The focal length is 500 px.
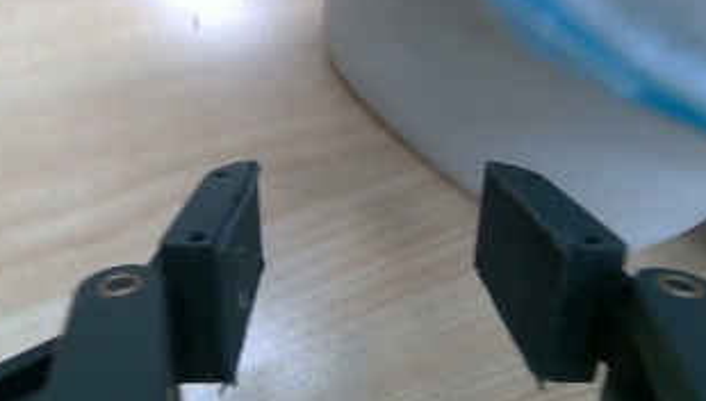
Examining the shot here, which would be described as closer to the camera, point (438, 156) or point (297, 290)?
point (297, 290)

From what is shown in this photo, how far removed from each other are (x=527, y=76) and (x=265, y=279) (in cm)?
9.8

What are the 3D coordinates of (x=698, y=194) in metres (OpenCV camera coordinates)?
(0.102, -0.002, 0.148)

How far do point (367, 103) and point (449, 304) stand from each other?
8.9 centimetres

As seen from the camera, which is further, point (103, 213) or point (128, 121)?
point (128, 121)

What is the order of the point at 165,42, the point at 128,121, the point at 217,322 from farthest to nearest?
the point at 165,42 > the point at 128,121 > the point at 217,322

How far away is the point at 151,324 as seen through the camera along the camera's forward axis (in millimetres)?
65

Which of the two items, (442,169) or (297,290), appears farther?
(442,169)

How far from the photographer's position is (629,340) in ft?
0.24

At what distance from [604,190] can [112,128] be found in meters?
0.17

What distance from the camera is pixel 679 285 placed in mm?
75

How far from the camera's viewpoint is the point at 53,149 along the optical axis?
17.2 centimetres

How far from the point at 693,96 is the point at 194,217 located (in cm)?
10.3

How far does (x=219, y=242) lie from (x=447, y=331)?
0.10m

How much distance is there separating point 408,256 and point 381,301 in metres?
0.02

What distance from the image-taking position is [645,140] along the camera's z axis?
13.2 centimetres

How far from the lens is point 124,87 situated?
194 mm

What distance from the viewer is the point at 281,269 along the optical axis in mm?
159

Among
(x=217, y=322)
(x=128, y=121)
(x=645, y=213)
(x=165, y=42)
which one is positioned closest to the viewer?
(x=217, y=322)

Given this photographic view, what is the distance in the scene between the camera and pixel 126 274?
0.07 m

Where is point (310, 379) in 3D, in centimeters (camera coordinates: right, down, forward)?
(-1.2, 5.1, 14.1)

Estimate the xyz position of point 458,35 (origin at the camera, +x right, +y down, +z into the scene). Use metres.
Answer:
(0.031, -0.049, 0.148)

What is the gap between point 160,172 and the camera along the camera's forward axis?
0.17 m
